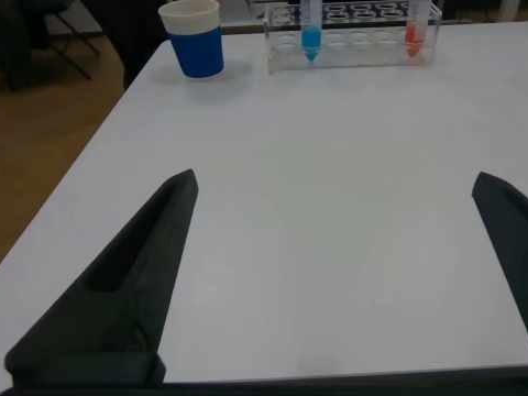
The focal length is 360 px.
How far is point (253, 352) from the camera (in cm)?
22.4
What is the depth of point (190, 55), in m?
0.472
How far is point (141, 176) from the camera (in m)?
0.356
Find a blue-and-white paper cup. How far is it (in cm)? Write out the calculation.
Location: (189, 17)
Opposite edges: (170, 40), (220, 37)
Size in the image = sqrt((220 - 170)^2 + (40 - 37)^2) = 50 px
Physical size: about 6.4 cm
Depth = focal length * physical size / size in the image = 360 * 6.4 / 50 = 46.1 cm
